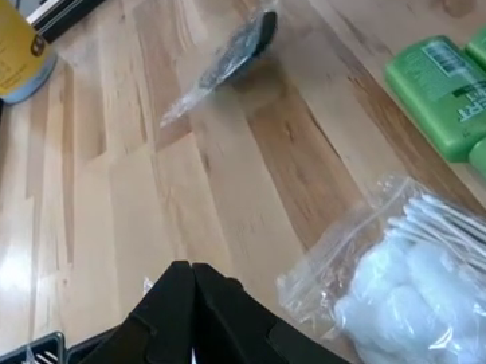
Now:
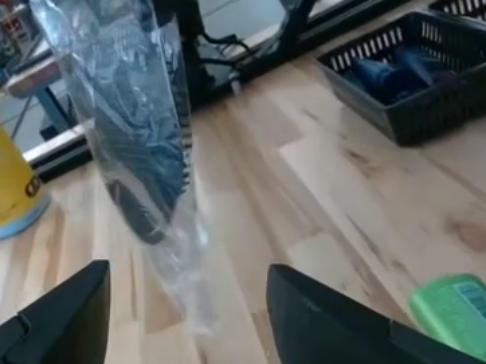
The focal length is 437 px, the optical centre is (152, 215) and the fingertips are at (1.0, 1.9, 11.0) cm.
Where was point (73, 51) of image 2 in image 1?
out of view
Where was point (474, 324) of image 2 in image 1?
[434, 77]
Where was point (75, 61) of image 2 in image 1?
out of view
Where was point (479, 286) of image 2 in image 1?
[446, 44]
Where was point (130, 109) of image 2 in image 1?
out of view
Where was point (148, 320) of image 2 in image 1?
[156, 140]
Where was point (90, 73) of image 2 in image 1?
out of view
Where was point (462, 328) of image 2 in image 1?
[423, 83]
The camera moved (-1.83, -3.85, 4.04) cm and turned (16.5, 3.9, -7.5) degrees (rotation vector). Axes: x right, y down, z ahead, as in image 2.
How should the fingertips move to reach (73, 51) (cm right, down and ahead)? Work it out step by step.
Match in image 1: out of view, so can't triangulate
Estimated depth ≈ 15.5 cm
Right of the camera = (x - centre x) * depth / focal length = (73 - 152) * 15.5 / 437 = -2.8 cm
Down from the camera = (y - centre y) * depth / focal length = (51 - 215) * 15.5 / 437 = -5.8 cm
Offset = (right, down, depth) - fingertips = (-2.8, -5.8, 15.5) - (1.0, 1.9, 11.0) = (-3.8, -7.7, 4.5) cm
Is that point where the fingertips would close? no
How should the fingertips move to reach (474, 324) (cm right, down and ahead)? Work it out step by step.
Match in image 1: (434, 77)
Lens distortion: small
Corrected for the turn = (434, 77) rotated by (-16.5, -3.9, 7.5) degrees = (391, 242)
Shift in x = 391 - 474 = -83 px
Pixels from centre = 391 - 152 = 239 px
Depth = (focal length * move right - pixels from centre * move ahead) / shift = (437 * (-1.83) - 239 * 4.04) / (-83) = (-799.71 - 965.56) / (-83) = -1765.27 / (-83) = 21.3 cm
Right of the camera ≈ 16.0 cm
Down from the camera ≈ 5.4 cm
Offset = (right, down, depth) - fingertips = (16.0, 5.4, 21.3) - (1.0, 1.9, 11.0) = (15.0, 3.5, 10.3) cm
Is that point where the fingertips would close? no
